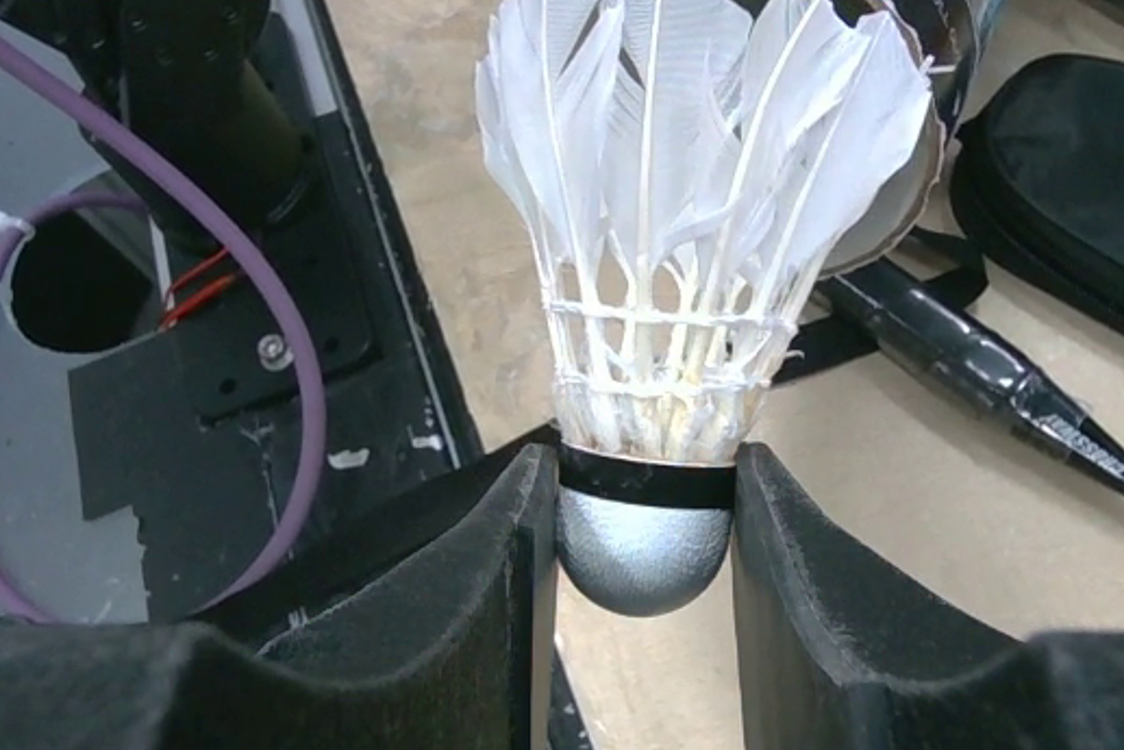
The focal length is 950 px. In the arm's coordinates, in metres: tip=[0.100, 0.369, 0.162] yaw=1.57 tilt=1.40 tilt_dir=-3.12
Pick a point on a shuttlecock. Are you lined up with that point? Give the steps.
Shuttlecock: pixel (698, 131)
Spot straight below the gripper: (646, 461)
Gap right in the image ≈ 0.014 m
Gap up in the image ≈ 0.023 m
Image right, in the arm's axes = (cos(yaw), sin(yaw)) = (cos(1.57), sin(1.57)) = (0.001, 1.000)
Image up, in the arm's axes = (-sin(yaw), cos(yaw)) = (-1.000, 0.001)
Move = gap right · image right + gap up · image up = 0.014 · (0.001, 1.000) + 0.023 · (-1.000, 0.001) = (-0.023, 0.014) m
Target = tip + move = (0.100, 0.369) + (-0.023, 0.014) = (0.077, 0.383) m
Length of the move = √((-0.023)² + 0.014²) = 0.027 m
Lined up (within 0.02 m)? 0.027 ≥ 0.02, so no
